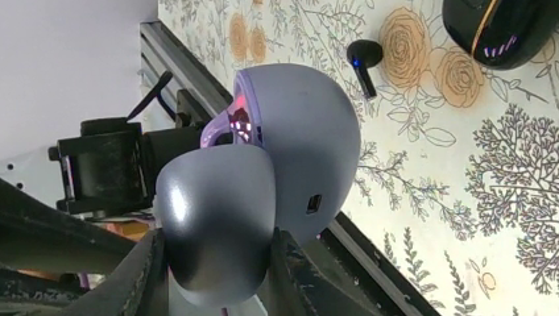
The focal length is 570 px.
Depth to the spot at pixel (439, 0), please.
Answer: approx. 10.3 inches
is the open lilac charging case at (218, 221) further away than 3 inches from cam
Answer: yes
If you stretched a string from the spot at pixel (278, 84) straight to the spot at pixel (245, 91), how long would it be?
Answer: approx. 0.3 inches
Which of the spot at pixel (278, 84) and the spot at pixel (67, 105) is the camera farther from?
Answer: the spot at pixel (67, 105)
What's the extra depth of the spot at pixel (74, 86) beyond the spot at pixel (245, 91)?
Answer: approx. 26.0 inches
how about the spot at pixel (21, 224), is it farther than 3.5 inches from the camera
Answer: yes
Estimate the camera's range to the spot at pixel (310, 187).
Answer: approx. 5.3 inches
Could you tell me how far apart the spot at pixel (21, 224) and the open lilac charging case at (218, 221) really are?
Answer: approx. 3.3 inches
